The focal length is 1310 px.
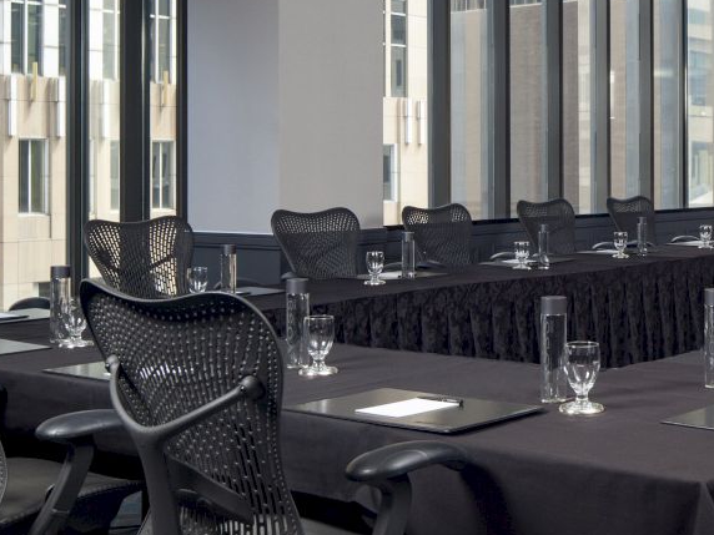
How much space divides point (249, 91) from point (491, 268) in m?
1.92

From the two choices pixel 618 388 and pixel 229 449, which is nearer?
pixel 229 449

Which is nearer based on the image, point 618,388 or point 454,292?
point 618,388

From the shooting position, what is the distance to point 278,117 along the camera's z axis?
7294 millimetres

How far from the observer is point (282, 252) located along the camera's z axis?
645cm

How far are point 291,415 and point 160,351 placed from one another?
0.60 m

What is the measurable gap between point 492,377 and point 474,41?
22.6 feet

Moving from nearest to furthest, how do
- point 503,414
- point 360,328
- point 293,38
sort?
point 503,414 < point 360,328 < point 293,38

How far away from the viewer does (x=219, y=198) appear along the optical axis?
7669 mm

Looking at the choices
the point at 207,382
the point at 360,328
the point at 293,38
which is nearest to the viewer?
the point at 207,382

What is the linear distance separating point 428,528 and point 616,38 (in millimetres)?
9132

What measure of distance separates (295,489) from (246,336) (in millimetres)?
739

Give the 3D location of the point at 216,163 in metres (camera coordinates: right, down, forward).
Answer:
(-0.80, -0.60, 7.67)

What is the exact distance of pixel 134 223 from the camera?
5.75 metres

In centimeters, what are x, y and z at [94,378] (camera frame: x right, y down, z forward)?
(-61, 26, 315)

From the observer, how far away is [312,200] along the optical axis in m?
7.47

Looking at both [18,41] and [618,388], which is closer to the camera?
[618,388]

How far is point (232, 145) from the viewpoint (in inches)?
298

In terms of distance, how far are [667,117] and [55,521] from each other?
9.57 meters

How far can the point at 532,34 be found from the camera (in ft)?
33.2

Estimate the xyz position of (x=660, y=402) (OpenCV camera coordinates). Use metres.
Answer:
(0.64, 0.28, 2.70)

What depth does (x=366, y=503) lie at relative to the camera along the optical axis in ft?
8.05

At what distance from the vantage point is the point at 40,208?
8214 millimetres
